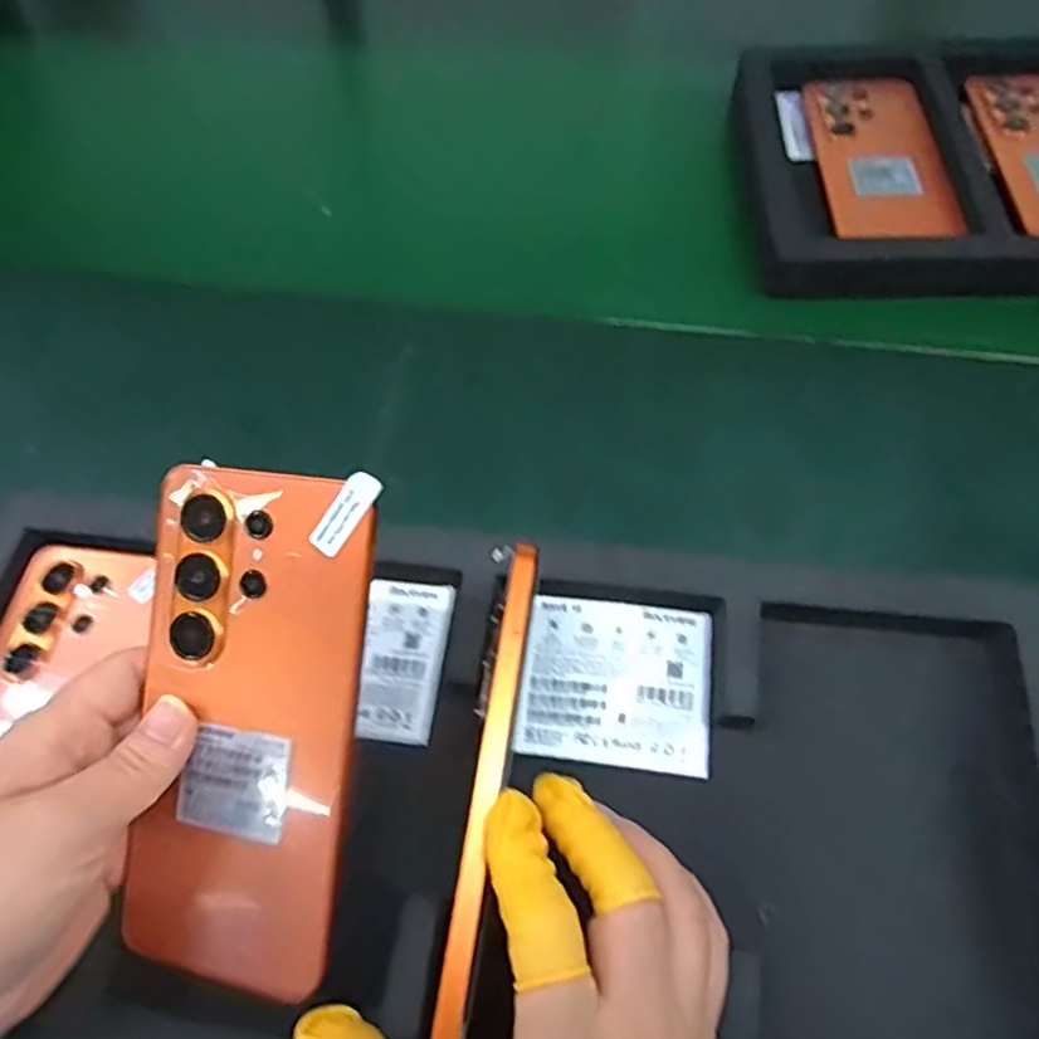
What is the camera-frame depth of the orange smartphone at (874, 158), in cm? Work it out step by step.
Opposite edges: (803, 87), (965, 233)
Real size across the line of sight ~ 14.2 cm
Size in pixels = sqrt((965 - 803)**2 + (233 - 87)**2) = 218 px
Focal length ~ 730 px
Depth = focal length * real size / size in pixels = 730 * 14.2 / 218 = 47.6 cm
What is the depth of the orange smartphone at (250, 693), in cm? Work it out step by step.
Opposite edges: (270, 473), (223, 984)
Real size across the line of sight ~ 17.2 cm
Size in pixels = sqrt((270 - 223)**2 + (984 - 473)**2) = 513 px
Depth = focal length * real size / size in pixels = 730 * 17.2 / 513 = 24.5 cm
